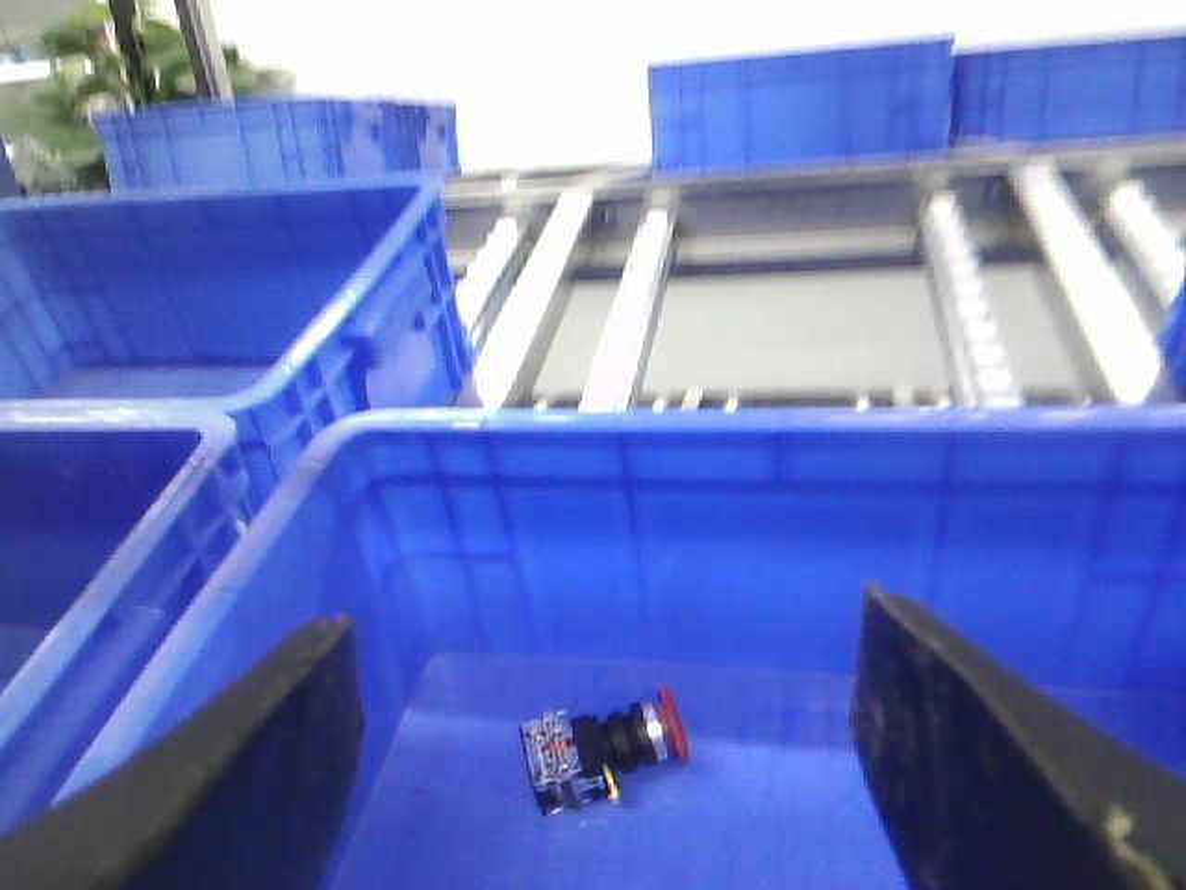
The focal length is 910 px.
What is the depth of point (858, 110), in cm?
132.9
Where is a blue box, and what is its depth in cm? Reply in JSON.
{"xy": [278, 139], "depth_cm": 148.4}
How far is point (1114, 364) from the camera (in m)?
0.64
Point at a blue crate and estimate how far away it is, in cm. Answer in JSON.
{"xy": [525, 564], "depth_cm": 46.9}
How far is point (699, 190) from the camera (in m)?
1.04
